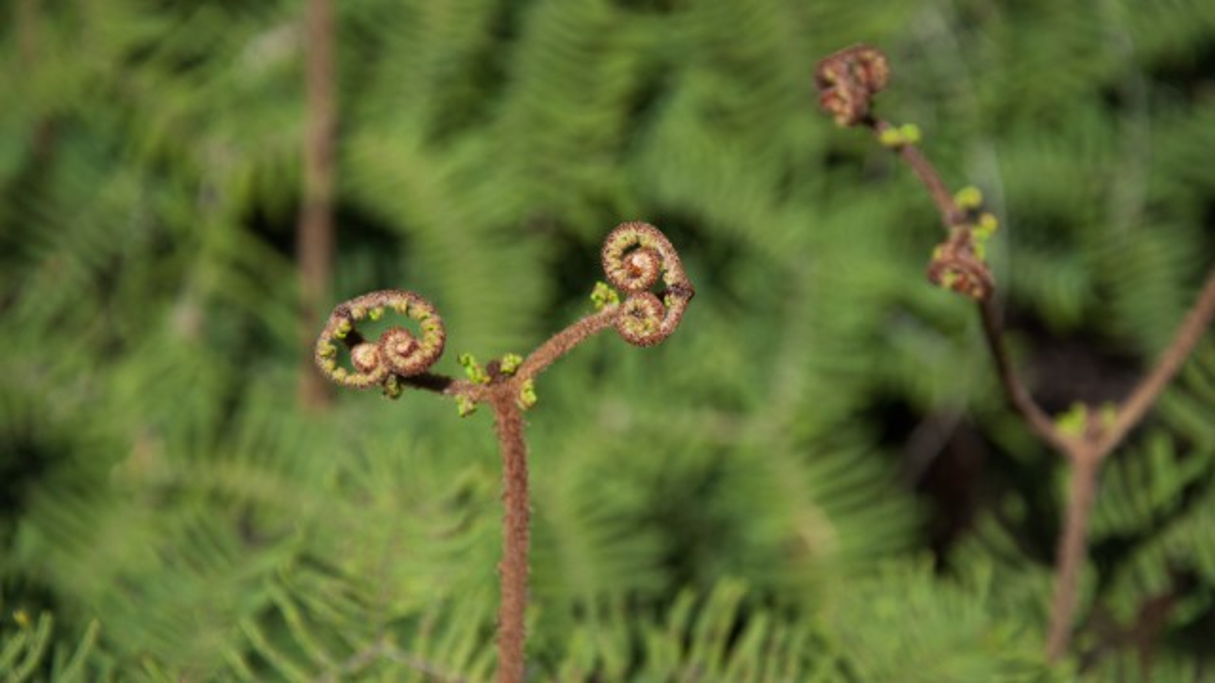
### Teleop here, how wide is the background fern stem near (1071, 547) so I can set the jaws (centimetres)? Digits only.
0.4

